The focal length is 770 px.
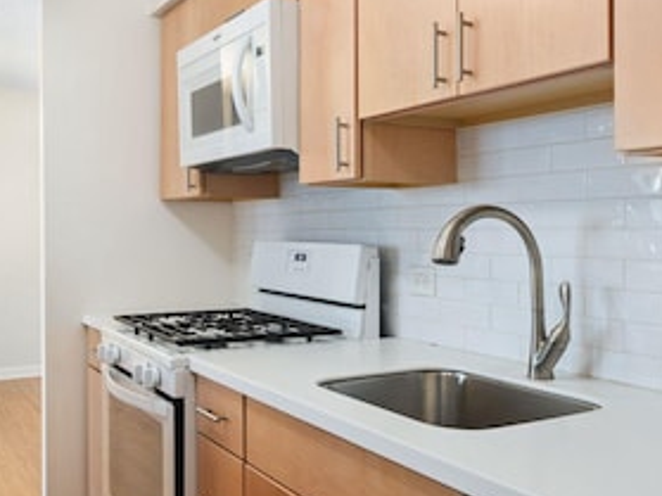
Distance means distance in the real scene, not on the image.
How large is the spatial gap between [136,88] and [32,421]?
9.17 feet

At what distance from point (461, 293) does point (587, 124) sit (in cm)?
57

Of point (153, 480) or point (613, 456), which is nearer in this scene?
point (613, 456)

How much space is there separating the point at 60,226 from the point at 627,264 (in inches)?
85.3

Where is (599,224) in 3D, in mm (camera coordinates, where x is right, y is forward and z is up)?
(574, 1660, 52)

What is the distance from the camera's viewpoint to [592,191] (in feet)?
5.49

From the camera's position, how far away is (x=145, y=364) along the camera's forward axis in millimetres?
2133

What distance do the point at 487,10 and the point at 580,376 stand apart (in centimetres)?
80

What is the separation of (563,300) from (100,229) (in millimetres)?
2008

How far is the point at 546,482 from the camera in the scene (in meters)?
0.99

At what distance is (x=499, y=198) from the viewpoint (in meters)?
1.92

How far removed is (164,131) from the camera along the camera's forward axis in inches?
124

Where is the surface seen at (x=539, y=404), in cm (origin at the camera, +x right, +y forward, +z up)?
(43, 159, -32)

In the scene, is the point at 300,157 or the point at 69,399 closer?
the point at 300,157

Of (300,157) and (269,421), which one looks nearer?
(269,421)

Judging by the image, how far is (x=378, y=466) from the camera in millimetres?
1274

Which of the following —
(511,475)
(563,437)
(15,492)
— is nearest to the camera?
(511,475)

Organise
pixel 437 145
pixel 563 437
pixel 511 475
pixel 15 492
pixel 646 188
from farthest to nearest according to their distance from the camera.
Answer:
pixel 15 492
pixel 437 145
pixel 646 188
pixel 563 437
pixel 511 475

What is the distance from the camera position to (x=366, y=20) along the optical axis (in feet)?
6.16

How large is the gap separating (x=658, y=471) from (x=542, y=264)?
75cm

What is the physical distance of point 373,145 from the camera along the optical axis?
195cm

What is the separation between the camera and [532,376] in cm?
166

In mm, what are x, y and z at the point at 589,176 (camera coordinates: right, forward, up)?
(560, 1679, 155)
